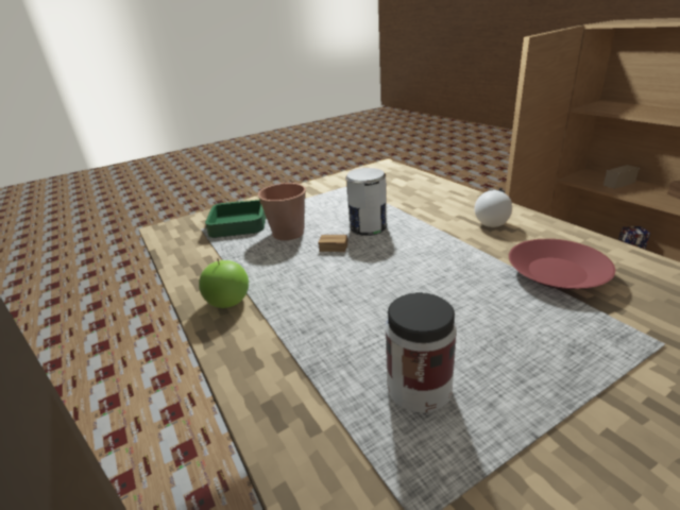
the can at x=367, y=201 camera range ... 0.744m
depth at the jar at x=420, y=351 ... 0.385m
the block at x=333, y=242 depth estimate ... 0.732m
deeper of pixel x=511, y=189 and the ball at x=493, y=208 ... pixel x=511, y=189
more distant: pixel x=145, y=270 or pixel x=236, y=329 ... pixel x=145, y=270
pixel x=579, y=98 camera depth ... 1.516m
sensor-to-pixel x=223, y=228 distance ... 0.821m
